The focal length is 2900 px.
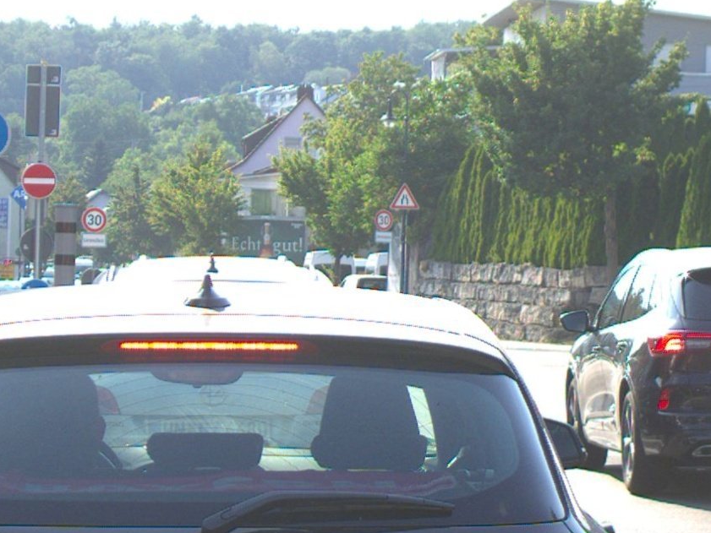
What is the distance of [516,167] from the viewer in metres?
76.5

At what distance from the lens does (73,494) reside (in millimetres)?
5464

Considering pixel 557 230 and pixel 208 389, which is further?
pixel 557 230

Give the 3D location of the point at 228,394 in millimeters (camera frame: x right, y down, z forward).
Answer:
(-226, 227, 5158)

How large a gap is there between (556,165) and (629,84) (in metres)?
2.33

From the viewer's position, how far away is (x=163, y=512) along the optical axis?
5.17 metres

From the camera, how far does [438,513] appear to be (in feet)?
17.5

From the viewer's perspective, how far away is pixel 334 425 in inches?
204

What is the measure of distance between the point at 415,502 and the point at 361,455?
0.96 metres

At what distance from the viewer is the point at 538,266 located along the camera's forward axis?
236 ft

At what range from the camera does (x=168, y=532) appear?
16.5 ft

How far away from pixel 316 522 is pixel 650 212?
200ft

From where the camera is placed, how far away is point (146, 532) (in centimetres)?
501

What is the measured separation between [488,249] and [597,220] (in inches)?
461

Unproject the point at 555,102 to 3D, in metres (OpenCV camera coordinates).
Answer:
(4.20, -3.44, 61.46)

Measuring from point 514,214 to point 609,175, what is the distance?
1480 cm

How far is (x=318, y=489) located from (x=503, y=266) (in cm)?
7106

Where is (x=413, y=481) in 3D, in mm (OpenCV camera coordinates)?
(109, 397, 5396)

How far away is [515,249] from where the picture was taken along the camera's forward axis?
250 feet
